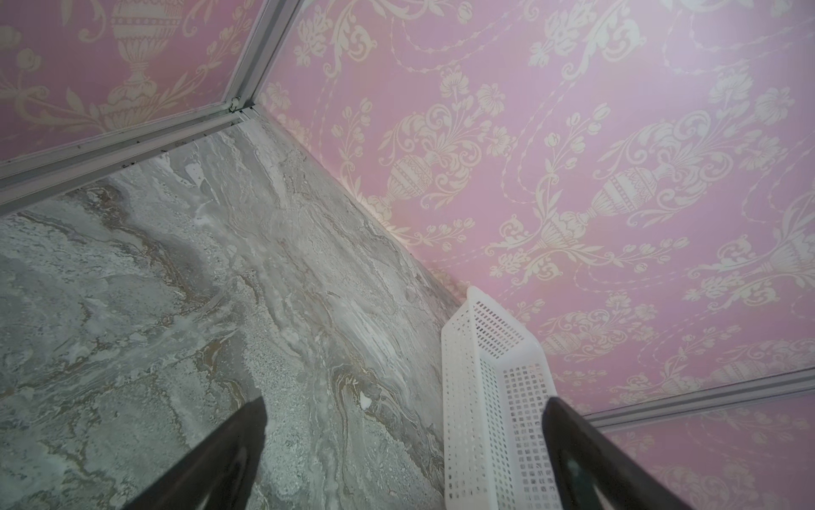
**Question:** The gripper needs to line up with the marble; what side-to-side move does that take in metres? A rough figure will do. Reply in plain English.
**Answer:** Should be 0.22m left.

**Question:** From the fingertips, how far forward (along the gripper axis) is the marble in metres? A rough figure will do. Reply in plain English.
**Answer:** Around 0.21m forward.

